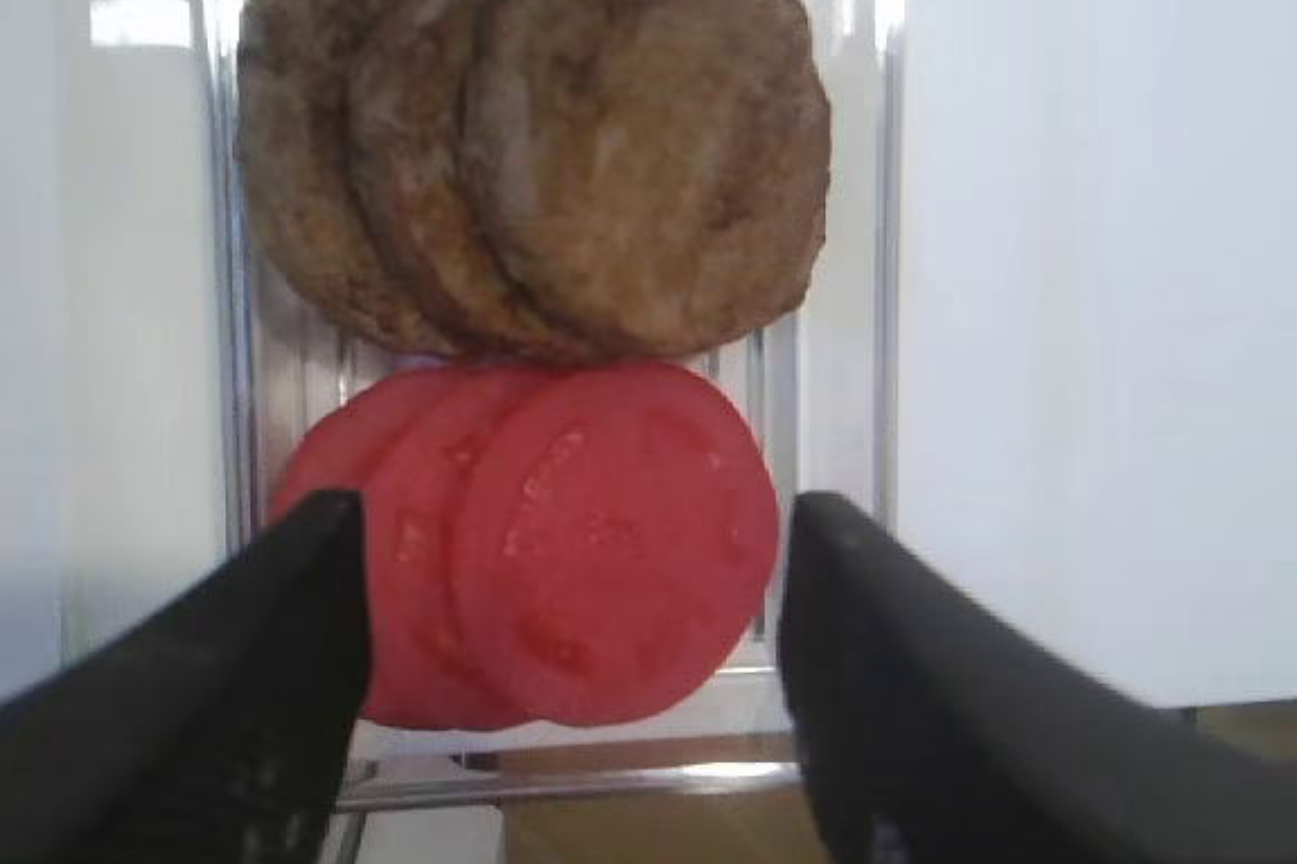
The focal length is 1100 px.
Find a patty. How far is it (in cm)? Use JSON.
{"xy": [648, 138], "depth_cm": 22.0}
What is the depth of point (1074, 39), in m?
0.272
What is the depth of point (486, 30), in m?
0.205
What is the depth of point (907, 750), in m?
0.083
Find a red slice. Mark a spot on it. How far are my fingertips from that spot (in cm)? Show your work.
Where the fingertips would meet: pixel (577, 572), depth ≈ 12.2 cm
Red slice: pixel (616, 522), depth ≈ 24.5 cm
Ahead = object depth − fingertip depth = 24.5 − 12.2 = 12.3 cm
Right of the fingertips ≈ 0.8 cm
Down from the fingertips ≈ 1.4 cm
Total distance = √(ahead² + right² + down²) = √(12.3² + 0.8² + 1.4²) = 12.4 cm
